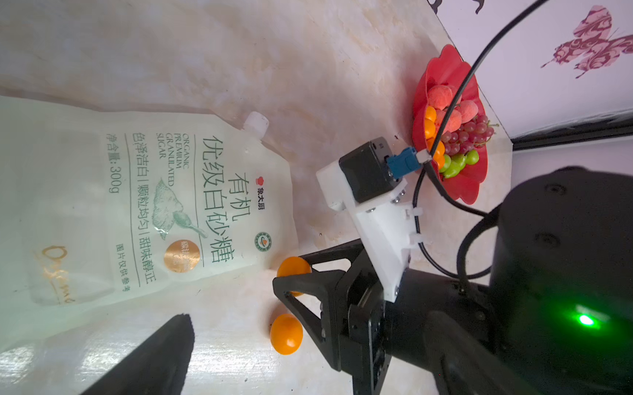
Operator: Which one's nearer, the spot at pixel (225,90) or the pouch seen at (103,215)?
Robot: the pouch seen at (103,215)
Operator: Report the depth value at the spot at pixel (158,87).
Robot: around 19.0 cm
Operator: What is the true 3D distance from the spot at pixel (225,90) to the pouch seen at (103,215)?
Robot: around 13.6 cm
